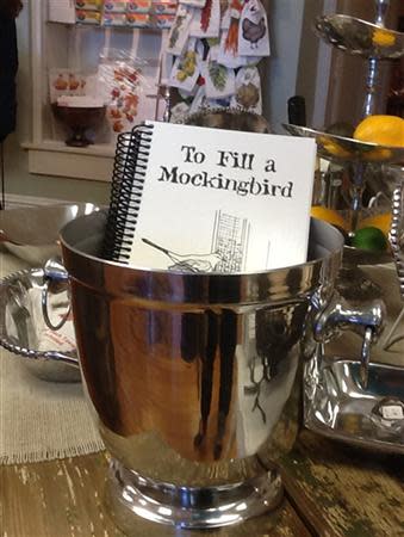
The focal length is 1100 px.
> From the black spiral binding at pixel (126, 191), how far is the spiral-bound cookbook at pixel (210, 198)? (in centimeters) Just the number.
7.1
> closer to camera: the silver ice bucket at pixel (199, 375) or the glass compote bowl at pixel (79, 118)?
silver ice bucket
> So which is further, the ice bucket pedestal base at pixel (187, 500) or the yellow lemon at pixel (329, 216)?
yellow lemon
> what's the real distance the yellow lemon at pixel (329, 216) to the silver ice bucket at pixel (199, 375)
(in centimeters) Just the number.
43.5
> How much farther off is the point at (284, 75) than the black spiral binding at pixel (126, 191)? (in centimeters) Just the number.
279.3
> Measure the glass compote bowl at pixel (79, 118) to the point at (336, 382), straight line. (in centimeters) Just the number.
308.0
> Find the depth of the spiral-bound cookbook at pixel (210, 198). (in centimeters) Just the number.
87.6
